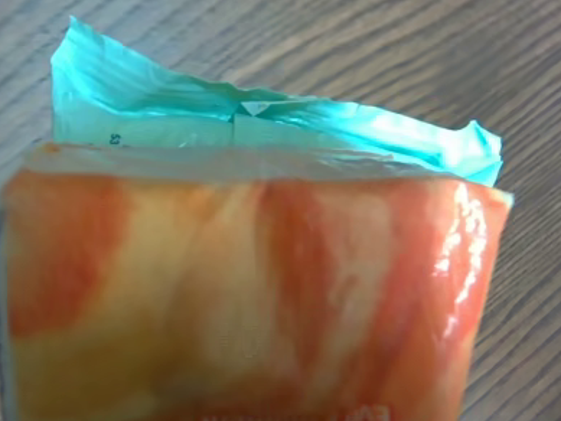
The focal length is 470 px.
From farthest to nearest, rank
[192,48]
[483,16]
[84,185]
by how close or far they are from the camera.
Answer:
[483,16], [192,48], [84,185]

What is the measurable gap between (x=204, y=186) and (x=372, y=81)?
179mm

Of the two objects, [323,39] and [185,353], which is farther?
[323,39]

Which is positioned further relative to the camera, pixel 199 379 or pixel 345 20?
pixel 345 20

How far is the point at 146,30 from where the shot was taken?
0.18 metres

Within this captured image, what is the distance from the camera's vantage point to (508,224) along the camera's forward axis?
240mm

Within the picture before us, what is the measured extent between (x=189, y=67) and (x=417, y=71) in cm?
10.1

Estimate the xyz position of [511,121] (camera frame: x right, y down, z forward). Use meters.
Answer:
(0.106, -0.041, 0.234)

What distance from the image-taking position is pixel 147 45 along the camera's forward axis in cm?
18.0

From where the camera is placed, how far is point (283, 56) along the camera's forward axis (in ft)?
0.65

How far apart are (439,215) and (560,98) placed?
230mm

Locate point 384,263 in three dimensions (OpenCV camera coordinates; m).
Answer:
(0.010, 0.005, 0.048)

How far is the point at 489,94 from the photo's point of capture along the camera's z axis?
0.753ft

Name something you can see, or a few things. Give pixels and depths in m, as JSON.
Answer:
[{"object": "orange-and-teal packet", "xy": [244, 313], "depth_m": 0.048}]

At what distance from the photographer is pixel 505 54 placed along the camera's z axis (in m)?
0.23

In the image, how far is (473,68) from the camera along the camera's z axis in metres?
0.23

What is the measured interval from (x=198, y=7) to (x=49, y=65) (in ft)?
0.21

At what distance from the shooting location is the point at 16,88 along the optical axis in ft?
0.55
